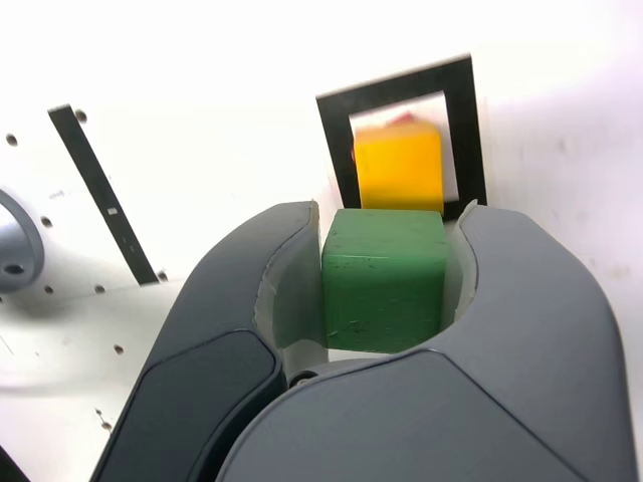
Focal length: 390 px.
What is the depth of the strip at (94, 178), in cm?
29.2
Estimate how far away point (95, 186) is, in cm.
30.2
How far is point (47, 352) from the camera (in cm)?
38.8
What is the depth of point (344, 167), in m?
0.272
